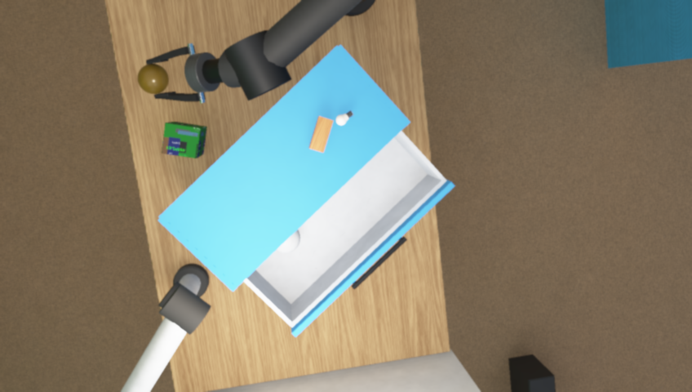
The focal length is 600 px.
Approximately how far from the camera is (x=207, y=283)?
1.468 meters

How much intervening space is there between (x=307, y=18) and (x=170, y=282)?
756mm

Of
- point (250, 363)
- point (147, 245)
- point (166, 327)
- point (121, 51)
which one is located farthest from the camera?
point (147, 245)

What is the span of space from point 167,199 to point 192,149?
0.650 feet

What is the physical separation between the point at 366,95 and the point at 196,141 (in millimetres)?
421

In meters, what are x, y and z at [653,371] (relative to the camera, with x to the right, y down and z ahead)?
(1.274, 0.726, 2.470)

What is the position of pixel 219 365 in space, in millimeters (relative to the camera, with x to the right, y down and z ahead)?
(-327, 436, 1534)

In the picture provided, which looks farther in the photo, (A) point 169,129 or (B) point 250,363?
(B) point 250,363

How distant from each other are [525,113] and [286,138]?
1381 mm

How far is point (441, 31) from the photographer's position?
217.2cm

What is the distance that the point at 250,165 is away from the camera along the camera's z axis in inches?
44.72

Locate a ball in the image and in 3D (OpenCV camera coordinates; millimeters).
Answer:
[153, 78], at (-419, -254, 1293)

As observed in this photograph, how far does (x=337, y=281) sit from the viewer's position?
1.231 meters

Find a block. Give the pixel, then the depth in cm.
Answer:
[321, 134], 111.7 cm

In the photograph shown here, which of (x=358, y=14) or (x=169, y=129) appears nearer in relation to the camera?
(x=169, y=129)

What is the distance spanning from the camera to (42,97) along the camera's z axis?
205.6cm

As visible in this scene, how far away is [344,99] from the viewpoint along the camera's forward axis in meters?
1.137

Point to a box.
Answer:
(184, 140)

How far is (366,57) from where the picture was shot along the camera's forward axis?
1462 mm

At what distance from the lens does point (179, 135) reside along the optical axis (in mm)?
1318
